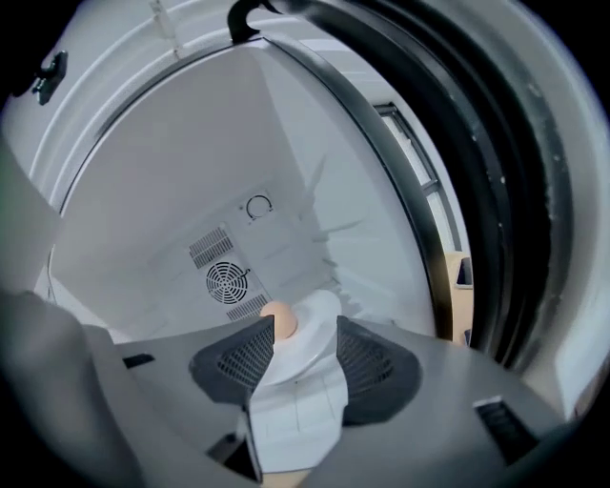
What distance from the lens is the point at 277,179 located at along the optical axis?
228 millimetres

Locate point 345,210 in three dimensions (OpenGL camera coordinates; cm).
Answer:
(2.6, 2.4, -8.8)

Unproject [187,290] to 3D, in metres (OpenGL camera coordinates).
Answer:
(-0.238, -0.087, -0.238)

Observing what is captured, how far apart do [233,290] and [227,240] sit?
0.304 feet

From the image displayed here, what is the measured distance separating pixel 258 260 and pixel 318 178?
0.648 ft

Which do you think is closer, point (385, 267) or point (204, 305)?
point (385, 267)

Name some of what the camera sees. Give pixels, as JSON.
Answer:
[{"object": "round plate", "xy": [302, 351]}]

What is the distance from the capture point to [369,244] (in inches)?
3.33

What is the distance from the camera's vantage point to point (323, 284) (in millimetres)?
261

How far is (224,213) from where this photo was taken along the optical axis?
0.794ft

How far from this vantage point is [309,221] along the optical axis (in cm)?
18.1

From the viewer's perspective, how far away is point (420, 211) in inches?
2.26

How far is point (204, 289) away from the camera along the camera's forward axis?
24.3 centimetres

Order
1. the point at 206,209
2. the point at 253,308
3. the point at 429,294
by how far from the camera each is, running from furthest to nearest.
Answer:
the point at 253,308 → the point at 206,209 → the point at 429,294

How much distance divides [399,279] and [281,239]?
8.18 inches

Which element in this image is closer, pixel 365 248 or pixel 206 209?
pixel 365 248

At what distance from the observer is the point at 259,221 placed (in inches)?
9.82

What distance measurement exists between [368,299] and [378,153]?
4.82 inches
